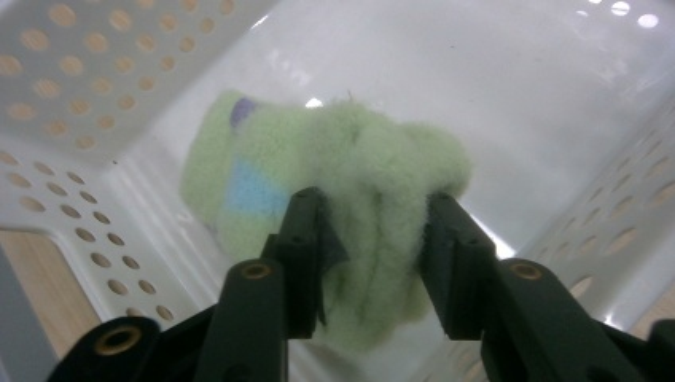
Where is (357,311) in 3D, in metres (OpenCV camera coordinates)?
(0.006, 0.034, 0.097)

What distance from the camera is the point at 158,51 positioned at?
0.179m

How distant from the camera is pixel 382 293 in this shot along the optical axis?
0.095 m

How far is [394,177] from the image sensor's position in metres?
0.092

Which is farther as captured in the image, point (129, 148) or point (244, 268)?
point (129, 148)

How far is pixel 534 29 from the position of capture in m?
0.173

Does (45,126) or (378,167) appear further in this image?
(45,126)

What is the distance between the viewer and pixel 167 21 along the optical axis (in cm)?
17.4

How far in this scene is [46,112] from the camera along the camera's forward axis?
0.527 ft

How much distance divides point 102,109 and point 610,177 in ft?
0.776

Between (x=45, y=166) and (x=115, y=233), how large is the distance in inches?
1.82

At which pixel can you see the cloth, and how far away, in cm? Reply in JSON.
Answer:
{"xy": [374, 159], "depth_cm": 9.4}

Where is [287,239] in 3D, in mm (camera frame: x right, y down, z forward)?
(-11, 11, 75)

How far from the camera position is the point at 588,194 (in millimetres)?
141

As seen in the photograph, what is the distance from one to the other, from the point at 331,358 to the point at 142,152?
154 millimetres

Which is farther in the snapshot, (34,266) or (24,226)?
(34,266)

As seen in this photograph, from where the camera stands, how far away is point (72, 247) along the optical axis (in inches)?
5.45

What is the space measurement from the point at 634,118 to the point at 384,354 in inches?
5.91
